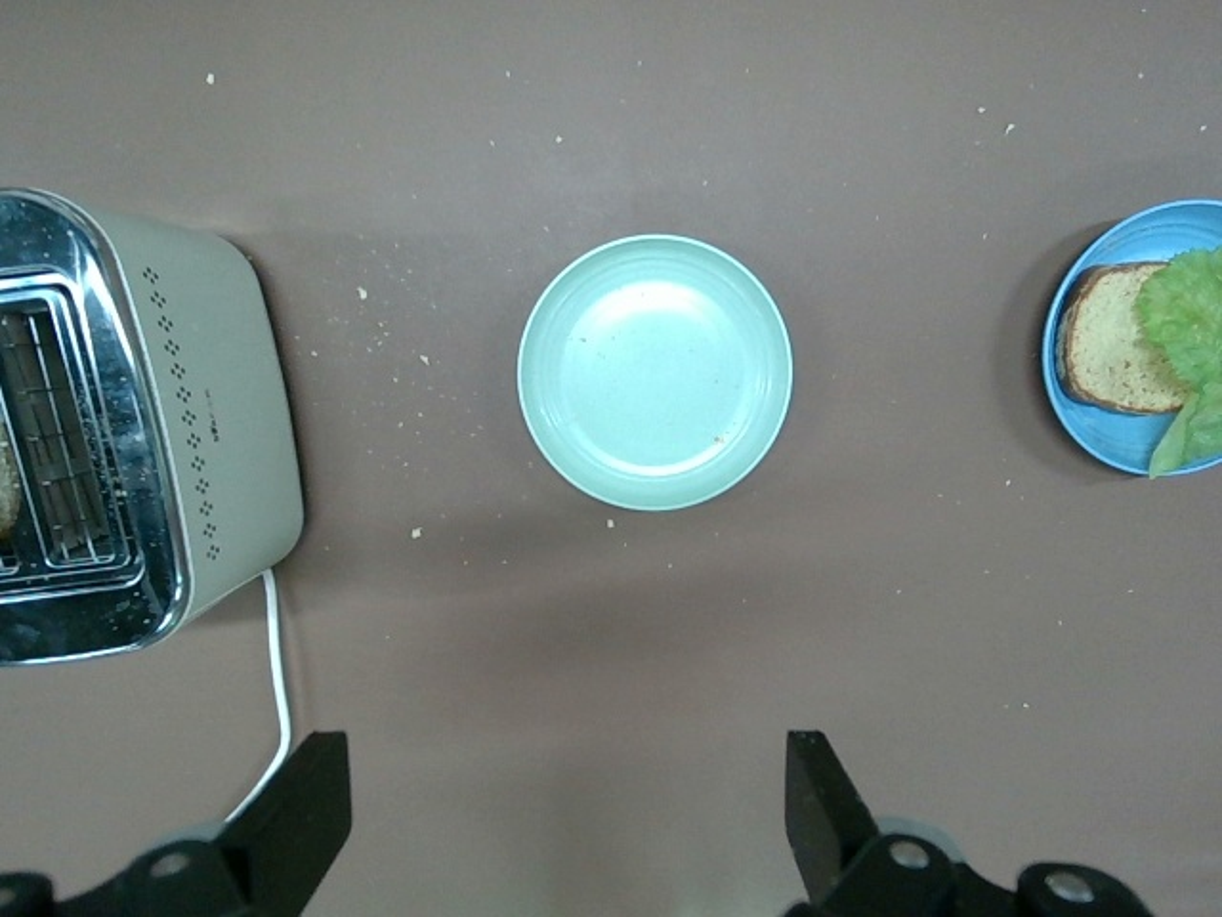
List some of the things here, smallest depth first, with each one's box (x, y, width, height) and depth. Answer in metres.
1. white toaster: [0, 189, 304, 476], 0.385 m
2. bread slice: [0, 418, 23, 123], 0.389 m
3. bread slice: [1058, 262, 130, 153], 0.536 m
4. blue plate: [1043, 201, 179, 275], 0.536 m
5. blue plate: [517, 235, 275, 275], 0.551 m

